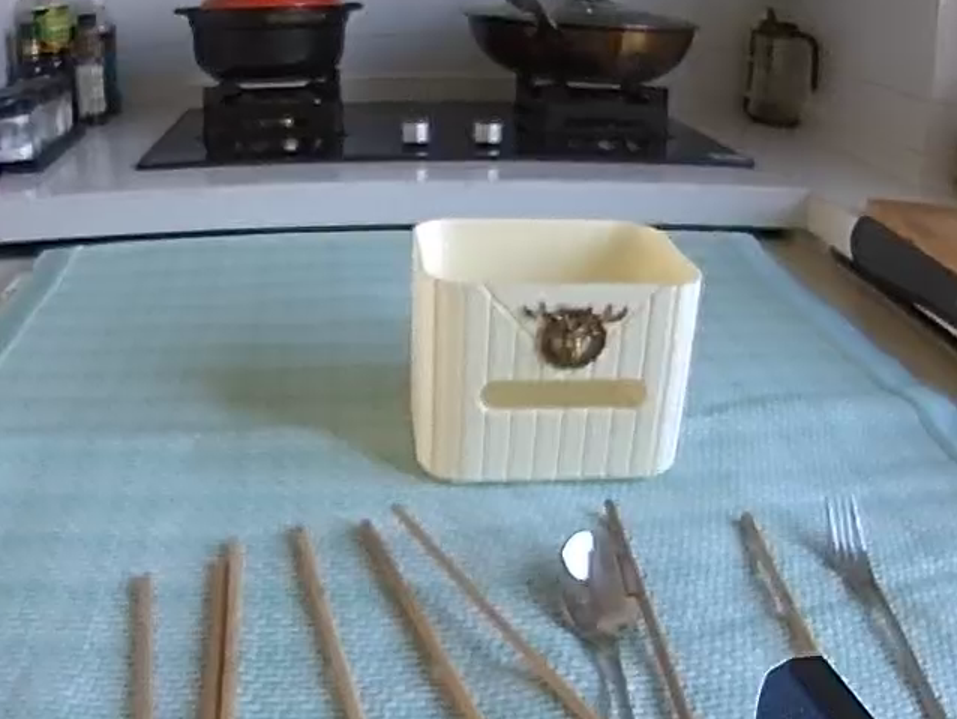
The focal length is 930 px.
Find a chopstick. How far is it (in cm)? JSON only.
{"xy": [300, 545], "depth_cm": 48.7}
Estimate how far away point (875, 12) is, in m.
1.088
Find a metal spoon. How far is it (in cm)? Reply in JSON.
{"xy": [600, 607], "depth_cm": 41.4}
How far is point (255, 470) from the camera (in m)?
0.559
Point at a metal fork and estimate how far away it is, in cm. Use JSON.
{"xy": [851, 553], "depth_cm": 46.2}
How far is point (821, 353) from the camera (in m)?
0.699
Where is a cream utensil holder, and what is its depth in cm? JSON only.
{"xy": [551, 329], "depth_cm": 49.2}
